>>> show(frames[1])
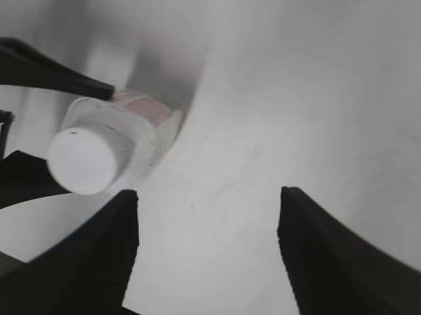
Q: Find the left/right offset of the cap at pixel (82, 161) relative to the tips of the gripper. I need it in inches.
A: Left 2.6 in
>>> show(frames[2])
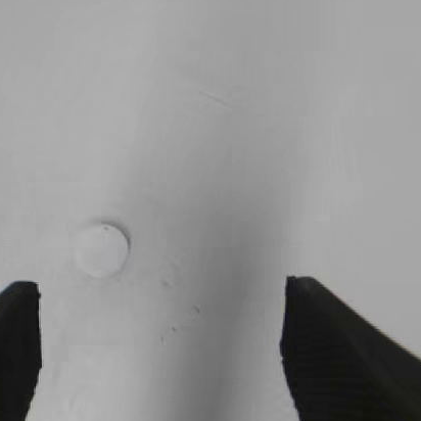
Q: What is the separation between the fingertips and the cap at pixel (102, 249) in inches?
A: Roughly 9.6 in
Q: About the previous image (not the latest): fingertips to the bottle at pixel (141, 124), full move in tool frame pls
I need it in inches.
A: Left 1.5 in, then up 0.2 in, then forward 3.3 in
